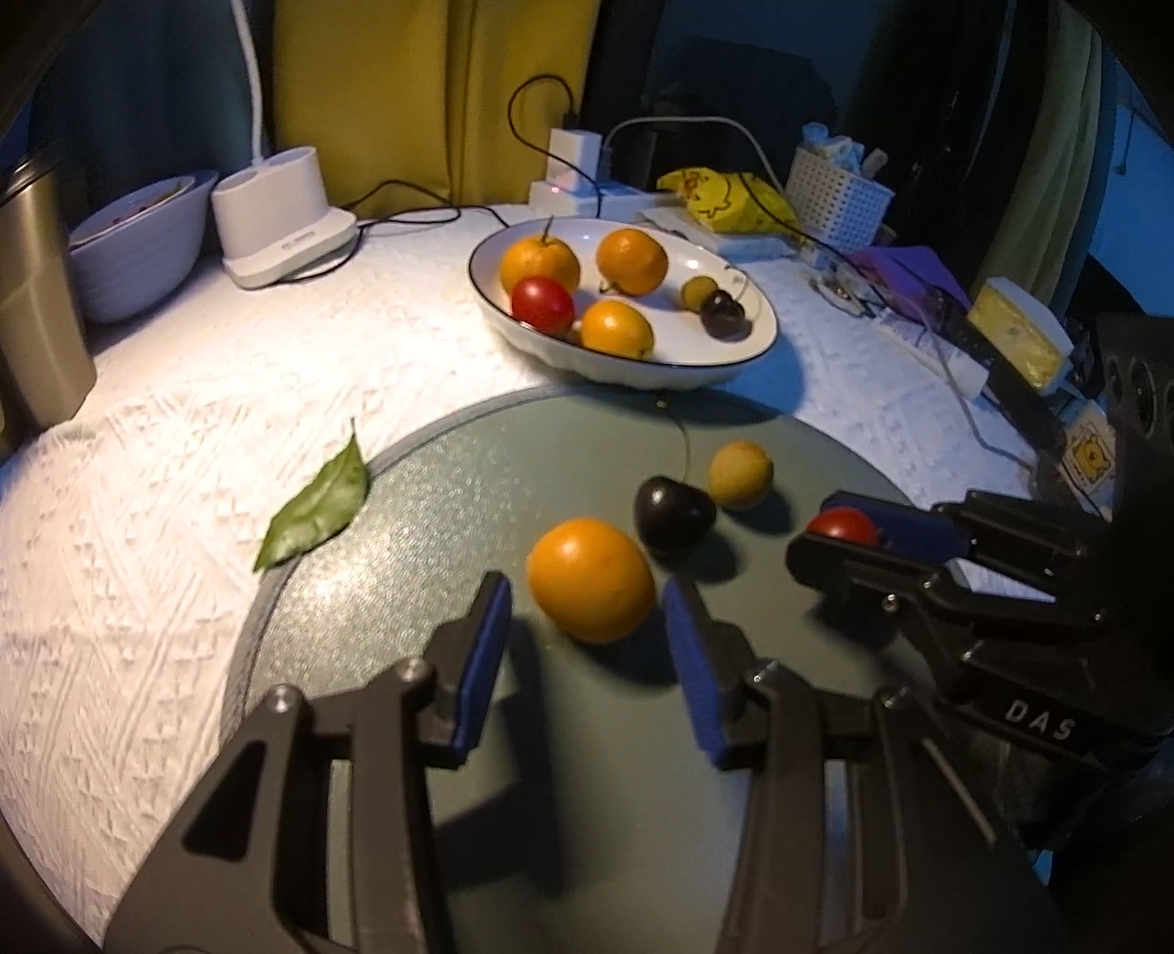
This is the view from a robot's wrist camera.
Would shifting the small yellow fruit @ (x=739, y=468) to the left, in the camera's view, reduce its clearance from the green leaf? yes
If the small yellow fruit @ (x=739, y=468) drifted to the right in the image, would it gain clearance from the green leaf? yes
